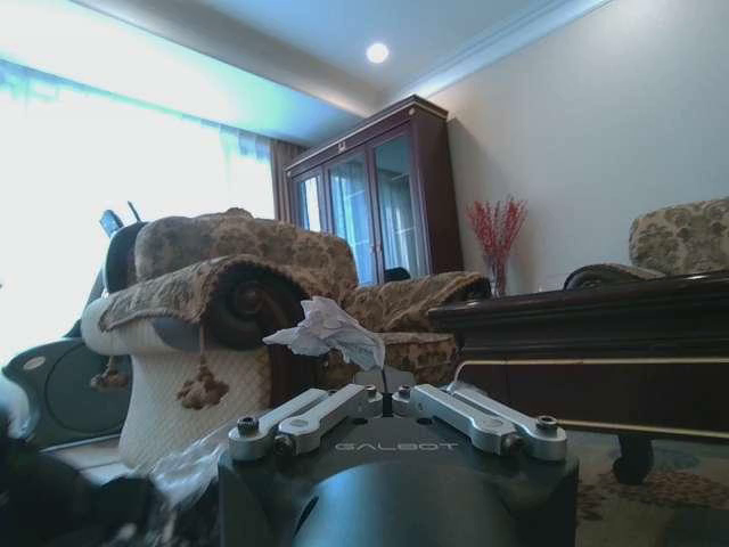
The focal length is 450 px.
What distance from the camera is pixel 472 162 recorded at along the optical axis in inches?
125.50

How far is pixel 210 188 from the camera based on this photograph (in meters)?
3.63

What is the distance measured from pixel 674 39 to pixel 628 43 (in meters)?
0.23

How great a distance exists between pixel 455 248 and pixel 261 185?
187.5 centimetres

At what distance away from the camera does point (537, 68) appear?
287.6cm

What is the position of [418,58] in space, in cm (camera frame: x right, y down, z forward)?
(45.1, -165.2, 335.6)

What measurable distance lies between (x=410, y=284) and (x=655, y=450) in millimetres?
991

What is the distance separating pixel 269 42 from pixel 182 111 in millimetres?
919

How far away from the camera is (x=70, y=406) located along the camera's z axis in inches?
85.12

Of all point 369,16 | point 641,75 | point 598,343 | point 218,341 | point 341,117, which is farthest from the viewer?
point 341,117

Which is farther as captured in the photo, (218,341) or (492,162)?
(492,162)

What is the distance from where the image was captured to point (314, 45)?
3098mm

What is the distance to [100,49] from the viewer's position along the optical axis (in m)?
2.65

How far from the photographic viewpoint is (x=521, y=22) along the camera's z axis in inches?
116.01

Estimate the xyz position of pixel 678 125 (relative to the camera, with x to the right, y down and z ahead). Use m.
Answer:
(1.678, -0.794, 2.318)

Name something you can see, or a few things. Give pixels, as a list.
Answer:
- crumpled white paper tissue (325, 331)
- glass-fronted cabinet (370, 199)

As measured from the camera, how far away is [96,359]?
2.14 metres

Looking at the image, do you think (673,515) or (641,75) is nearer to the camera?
(673,515)
